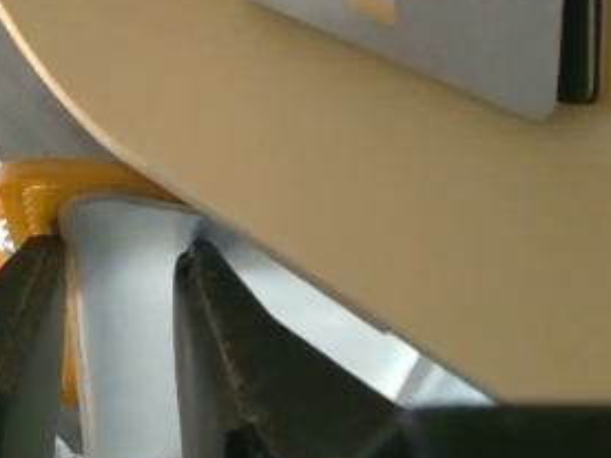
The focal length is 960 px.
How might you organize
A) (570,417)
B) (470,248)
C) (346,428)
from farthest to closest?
(470,248), (346,428), (570,417)

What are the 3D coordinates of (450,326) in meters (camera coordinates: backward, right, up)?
(-0.096, 0.013, -0.009)

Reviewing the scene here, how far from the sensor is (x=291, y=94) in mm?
126

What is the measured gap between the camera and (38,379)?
0.103 m

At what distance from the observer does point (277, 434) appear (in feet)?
0.243

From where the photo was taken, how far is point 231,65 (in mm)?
133

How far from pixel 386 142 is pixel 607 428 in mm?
82

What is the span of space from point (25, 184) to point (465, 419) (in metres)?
0.119

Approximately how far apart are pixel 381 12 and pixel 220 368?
53 mm

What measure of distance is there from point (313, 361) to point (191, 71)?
5.3 cm

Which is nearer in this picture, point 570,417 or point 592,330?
point 570,417

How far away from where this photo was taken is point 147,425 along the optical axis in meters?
0.167

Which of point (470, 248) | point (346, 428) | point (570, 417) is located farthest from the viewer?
point (470, 248)

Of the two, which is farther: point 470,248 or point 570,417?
point 470,248

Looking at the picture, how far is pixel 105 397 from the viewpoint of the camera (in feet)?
0.523

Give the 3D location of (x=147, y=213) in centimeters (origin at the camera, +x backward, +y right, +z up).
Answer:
(-14.5, -2.4, 0.2)

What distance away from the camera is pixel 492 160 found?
112 millimetres

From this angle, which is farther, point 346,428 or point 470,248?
point 470,248

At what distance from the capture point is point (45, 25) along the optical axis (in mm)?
133

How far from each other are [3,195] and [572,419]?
0.410ft

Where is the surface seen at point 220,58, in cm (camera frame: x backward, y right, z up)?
(-13.4, -1.2, 2.4)

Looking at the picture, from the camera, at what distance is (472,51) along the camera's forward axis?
0.115 meters
